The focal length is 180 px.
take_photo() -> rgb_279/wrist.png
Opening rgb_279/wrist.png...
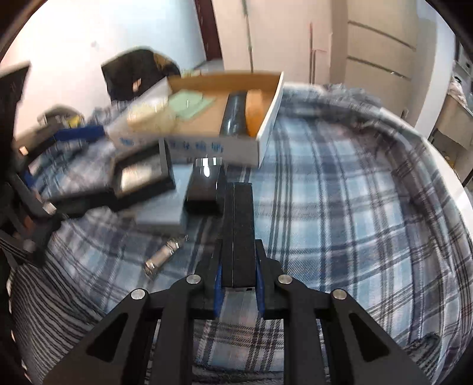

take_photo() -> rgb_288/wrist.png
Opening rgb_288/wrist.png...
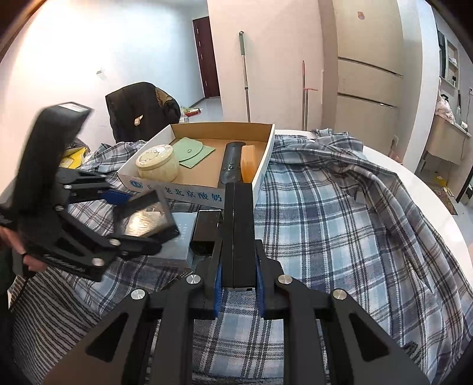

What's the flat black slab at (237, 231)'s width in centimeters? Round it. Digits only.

2

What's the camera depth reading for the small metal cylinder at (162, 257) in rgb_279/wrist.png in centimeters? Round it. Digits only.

14

